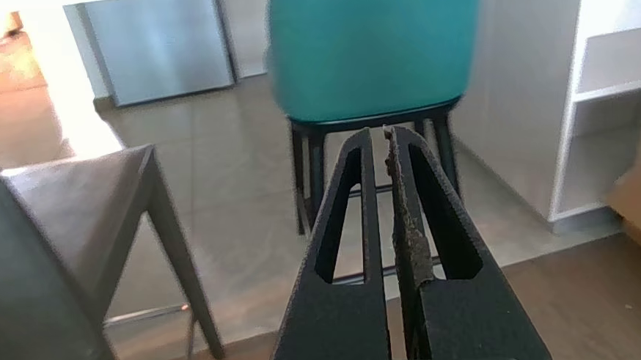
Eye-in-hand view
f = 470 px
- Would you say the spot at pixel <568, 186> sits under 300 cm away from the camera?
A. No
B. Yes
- B
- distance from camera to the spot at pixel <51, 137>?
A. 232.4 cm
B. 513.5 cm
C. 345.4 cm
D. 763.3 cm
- A
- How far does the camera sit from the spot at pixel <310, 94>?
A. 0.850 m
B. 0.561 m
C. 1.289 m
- A
